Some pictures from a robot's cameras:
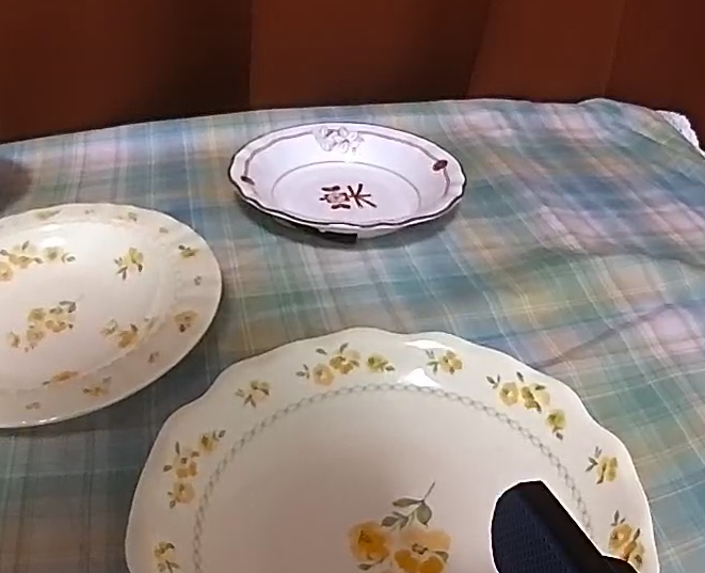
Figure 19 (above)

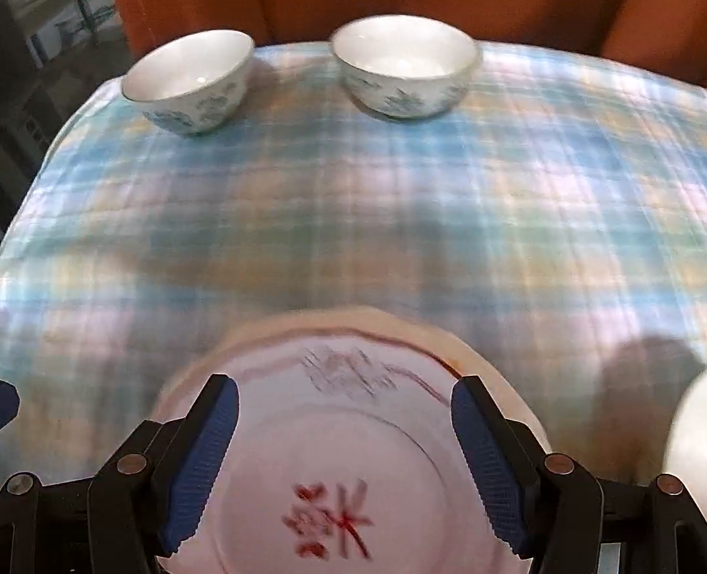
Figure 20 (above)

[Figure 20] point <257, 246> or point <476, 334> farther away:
Point <257, 246>
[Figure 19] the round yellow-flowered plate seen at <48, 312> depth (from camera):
36.6 cm
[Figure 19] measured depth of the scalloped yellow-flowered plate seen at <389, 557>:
25.3 cm
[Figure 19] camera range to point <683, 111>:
69.0 cm
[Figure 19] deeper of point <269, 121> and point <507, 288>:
Point <269, 121>
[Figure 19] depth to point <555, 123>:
65.8 cm
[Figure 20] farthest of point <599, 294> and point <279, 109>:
Point <279, 109>
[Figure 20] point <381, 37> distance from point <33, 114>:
139.5 cm
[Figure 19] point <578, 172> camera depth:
57.7 cm
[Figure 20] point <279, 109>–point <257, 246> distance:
15.7 cm
